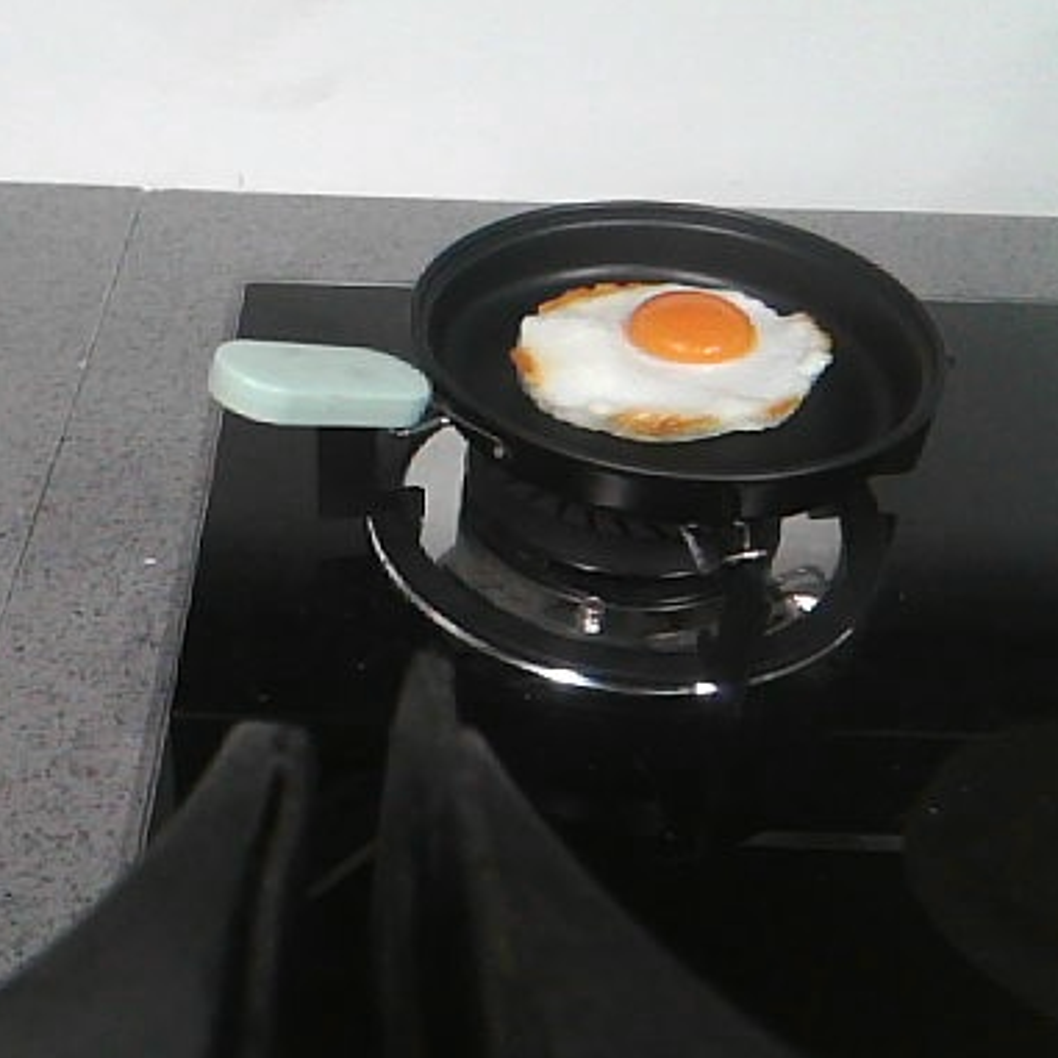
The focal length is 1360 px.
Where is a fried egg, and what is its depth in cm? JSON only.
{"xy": [659, 362], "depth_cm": 43.4}
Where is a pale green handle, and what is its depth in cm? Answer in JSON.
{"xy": [265, 381], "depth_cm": 34.3}
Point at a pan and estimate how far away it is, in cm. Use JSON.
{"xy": [862, 417], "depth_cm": 41.9}
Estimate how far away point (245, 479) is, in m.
0.503
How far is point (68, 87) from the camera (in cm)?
67.1
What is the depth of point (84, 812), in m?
0.383
